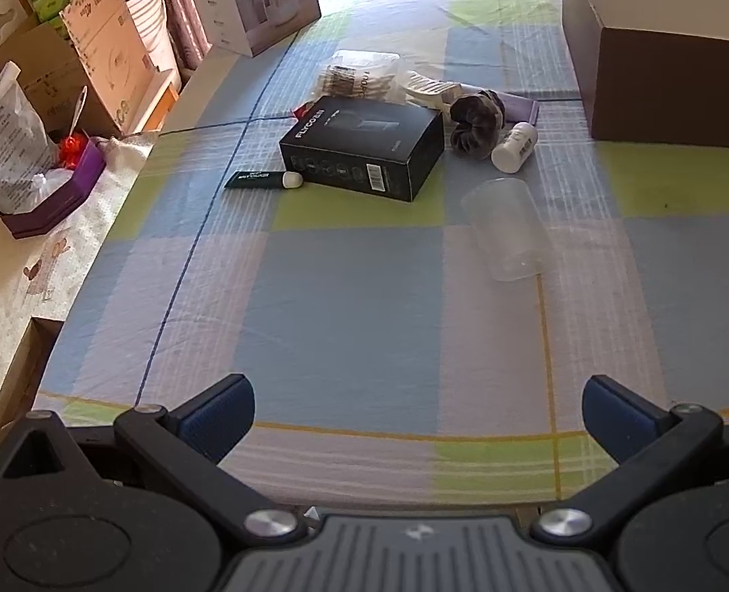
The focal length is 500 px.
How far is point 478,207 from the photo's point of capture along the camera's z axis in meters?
0.40

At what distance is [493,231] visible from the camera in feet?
1.26

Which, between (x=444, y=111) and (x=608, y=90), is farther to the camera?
(x=444, y=111)

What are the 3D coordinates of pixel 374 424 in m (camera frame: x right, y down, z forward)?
(0.006, 0.081, 0.310)

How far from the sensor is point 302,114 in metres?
0.50

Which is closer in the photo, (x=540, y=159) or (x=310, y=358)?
(x=310, y=358)

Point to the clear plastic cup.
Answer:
(503, 233)

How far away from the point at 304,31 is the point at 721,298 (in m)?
0.63

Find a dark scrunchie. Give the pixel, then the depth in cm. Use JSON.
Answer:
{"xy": [476, 125], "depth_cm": 41.4}

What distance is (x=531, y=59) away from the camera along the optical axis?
1.698 ft

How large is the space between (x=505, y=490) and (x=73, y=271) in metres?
0.92

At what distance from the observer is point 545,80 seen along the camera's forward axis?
19.18 inches

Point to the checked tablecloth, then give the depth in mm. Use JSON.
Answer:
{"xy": [362, 314], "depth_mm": 362}

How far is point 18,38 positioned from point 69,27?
6.12 inches

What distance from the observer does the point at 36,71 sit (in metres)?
1.00

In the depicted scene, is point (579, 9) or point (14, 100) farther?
point (14, 100)

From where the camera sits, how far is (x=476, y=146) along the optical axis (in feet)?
1.38

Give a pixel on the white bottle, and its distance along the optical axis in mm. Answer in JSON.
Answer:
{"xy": [515, 146], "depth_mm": 399}

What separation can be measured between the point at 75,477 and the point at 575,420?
0.28 meters

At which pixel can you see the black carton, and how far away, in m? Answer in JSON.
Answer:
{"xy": [365, 148], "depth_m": 0.404}

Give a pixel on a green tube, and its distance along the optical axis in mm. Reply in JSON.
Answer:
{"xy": [264, 179], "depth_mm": 461}

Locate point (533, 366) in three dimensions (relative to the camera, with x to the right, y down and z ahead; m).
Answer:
(0.108, 0.047, 0.310)

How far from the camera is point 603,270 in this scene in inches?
13.38
